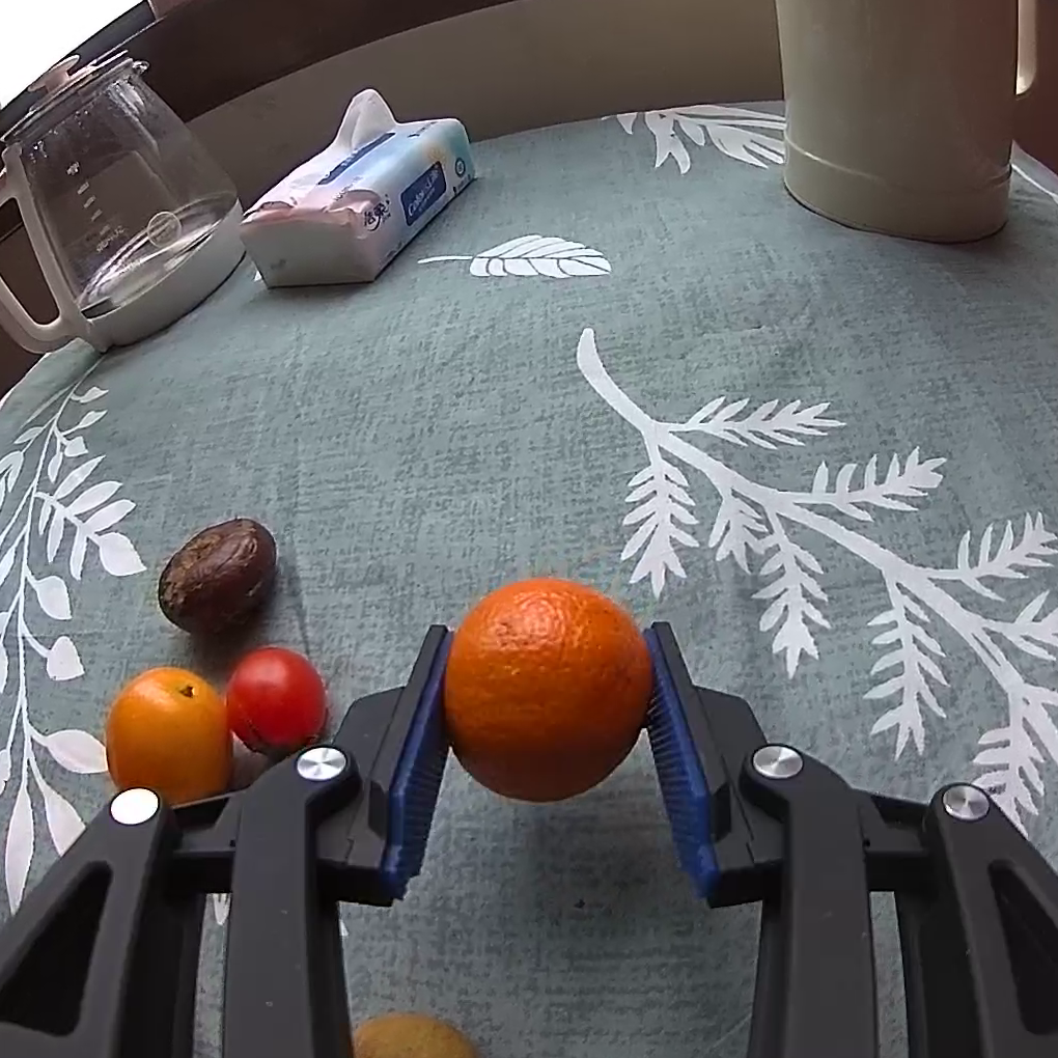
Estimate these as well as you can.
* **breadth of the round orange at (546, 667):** 3.3 centimeters
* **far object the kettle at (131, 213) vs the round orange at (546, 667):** The kettle
